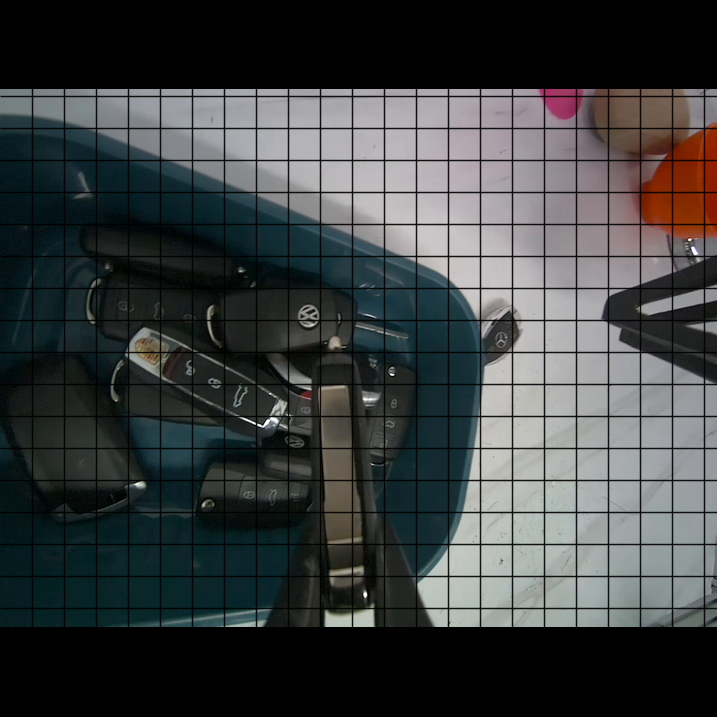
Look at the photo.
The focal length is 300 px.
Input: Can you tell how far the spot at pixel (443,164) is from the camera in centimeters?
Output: 24.5
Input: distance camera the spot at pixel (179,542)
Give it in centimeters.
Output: 14.8
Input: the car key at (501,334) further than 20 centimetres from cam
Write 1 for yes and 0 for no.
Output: 1
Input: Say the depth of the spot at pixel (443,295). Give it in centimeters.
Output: 18.0
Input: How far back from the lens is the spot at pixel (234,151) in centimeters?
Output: 17.5
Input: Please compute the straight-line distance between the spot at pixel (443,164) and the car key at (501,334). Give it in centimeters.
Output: 13.8
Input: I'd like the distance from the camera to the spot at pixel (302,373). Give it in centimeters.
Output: 16.4
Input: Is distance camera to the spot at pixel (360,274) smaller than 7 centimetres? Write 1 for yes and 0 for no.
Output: 0
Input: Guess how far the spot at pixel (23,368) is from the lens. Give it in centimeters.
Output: 12.7
